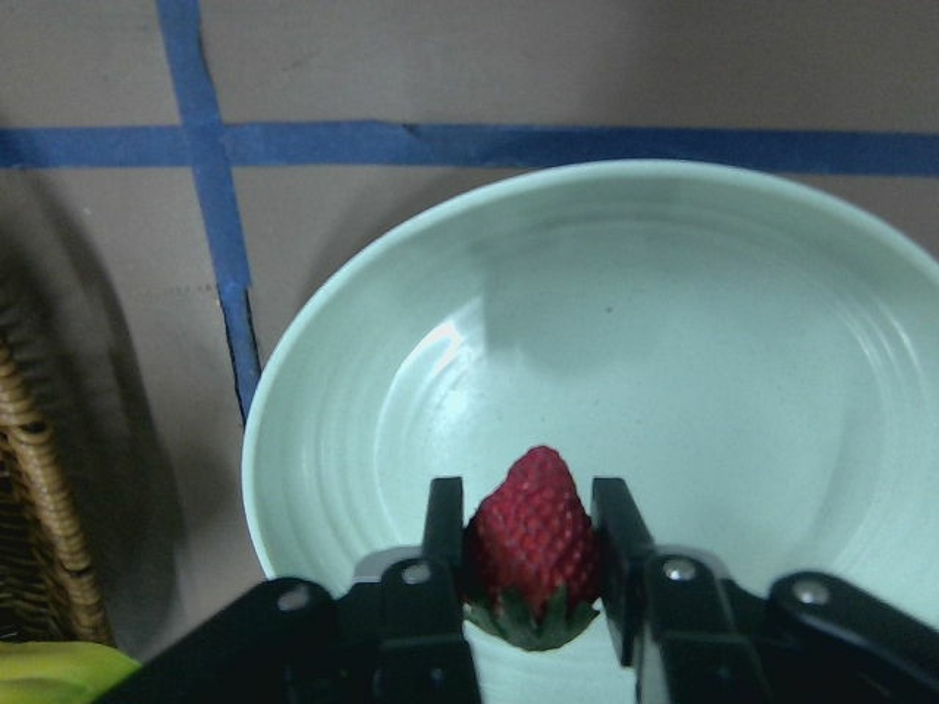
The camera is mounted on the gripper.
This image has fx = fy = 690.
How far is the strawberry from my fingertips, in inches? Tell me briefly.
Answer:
I estimate 1.0 inches.
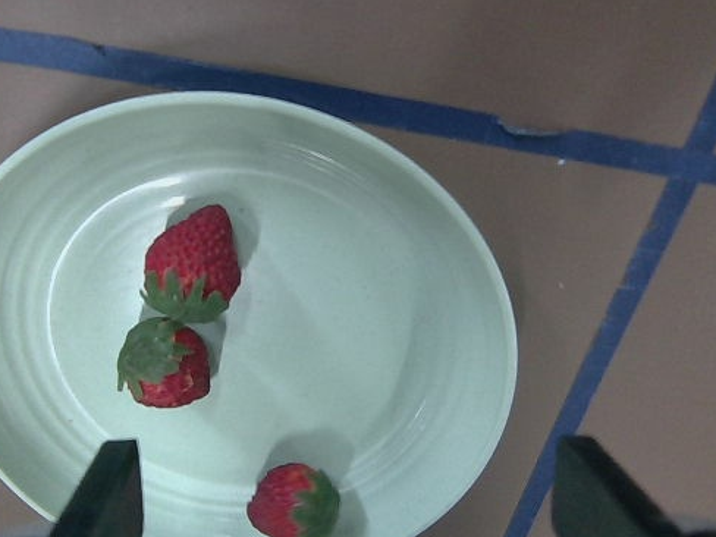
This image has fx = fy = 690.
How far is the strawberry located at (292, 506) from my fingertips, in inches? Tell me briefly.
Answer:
I estimate 4.3 inches.
